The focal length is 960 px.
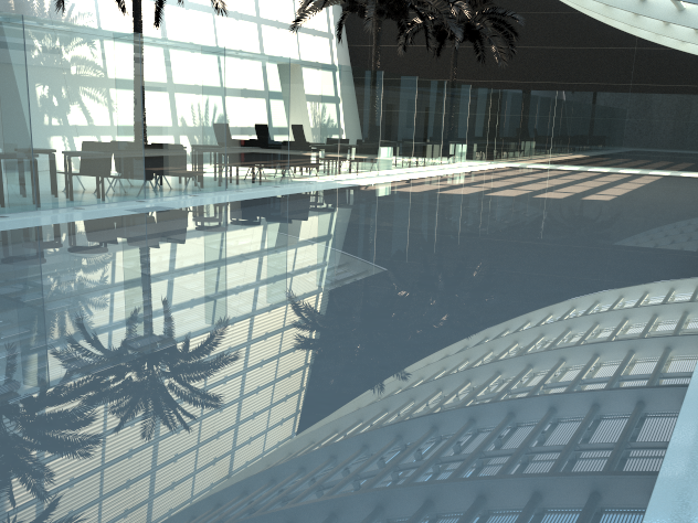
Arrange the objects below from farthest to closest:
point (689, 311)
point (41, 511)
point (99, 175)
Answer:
point (99, 175)
point (689, 311)
point (41, 511)

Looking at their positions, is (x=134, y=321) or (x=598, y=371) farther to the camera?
(x=134, y=321)

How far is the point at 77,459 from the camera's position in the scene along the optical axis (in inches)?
172

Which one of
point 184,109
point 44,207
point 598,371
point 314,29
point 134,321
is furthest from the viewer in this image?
point 314,29

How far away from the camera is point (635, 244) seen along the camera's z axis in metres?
13.9

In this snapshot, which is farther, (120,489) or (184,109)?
(184,109)

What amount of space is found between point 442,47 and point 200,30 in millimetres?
11414

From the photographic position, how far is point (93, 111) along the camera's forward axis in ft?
52.3

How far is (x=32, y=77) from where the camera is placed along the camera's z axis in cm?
1464

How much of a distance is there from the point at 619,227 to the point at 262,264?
25.0 ft

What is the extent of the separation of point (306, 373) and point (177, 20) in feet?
85.4

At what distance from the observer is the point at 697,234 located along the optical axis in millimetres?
15553

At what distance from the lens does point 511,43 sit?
39942 millimetres

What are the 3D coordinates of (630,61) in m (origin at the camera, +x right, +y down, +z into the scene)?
(10.43, -7.22, 38.30)

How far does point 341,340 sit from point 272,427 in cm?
217

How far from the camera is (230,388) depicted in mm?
5667

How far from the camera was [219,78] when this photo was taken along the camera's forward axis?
64.0 ft

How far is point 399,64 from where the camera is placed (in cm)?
4177

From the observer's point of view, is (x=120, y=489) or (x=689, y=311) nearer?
(x=120, y=489)

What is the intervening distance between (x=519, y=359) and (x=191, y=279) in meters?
3.91

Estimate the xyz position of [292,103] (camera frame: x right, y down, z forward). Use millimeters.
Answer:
(-1257, -3386, 22478)

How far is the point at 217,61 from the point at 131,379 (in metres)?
14.3

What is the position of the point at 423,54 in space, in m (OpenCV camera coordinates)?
(2.98, -8.05, 41.34)
